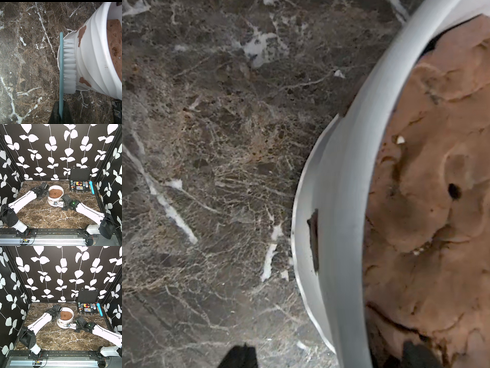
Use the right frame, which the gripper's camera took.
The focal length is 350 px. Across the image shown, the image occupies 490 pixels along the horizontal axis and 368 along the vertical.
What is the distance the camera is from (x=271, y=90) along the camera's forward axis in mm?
262

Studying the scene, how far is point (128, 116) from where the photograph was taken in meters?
0.26

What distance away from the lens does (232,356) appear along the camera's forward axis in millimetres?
92

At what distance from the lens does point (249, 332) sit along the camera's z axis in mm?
259

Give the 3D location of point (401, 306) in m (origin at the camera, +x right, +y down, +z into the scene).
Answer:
(0.036, 0.042, 0.130)

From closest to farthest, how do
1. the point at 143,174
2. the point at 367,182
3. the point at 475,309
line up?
the point at 367,182
the point at 475,309
the point at 143,174

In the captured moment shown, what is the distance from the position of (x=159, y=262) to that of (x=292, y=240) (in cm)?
9.4

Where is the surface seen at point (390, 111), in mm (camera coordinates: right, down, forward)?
(20, -16, 79)

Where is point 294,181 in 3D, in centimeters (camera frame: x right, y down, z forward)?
(-0.8, -0.3, 26.2)

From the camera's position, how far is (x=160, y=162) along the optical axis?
258 millimetres

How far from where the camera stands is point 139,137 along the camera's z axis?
258mm

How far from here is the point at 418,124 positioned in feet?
0.45

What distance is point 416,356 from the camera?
0.286 ft

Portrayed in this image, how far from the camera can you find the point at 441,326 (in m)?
0.13

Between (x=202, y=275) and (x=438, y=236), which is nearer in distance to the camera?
(x=438, y=236)

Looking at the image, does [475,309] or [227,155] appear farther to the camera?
[227,155]

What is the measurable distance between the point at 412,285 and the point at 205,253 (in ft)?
0.55

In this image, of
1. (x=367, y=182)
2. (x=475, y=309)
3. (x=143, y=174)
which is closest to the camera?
(x=367, y=182)

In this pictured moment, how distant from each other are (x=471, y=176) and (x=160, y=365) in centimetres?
23.7

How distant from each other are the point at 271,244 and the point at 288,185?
4.2 cm

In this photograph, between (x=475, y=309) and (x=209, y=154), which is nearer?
(x=475, y=309)

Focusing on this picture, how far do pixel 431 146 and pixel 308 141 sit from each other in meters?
0.14

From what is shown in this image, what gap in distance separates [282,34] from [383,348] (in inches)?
8.50
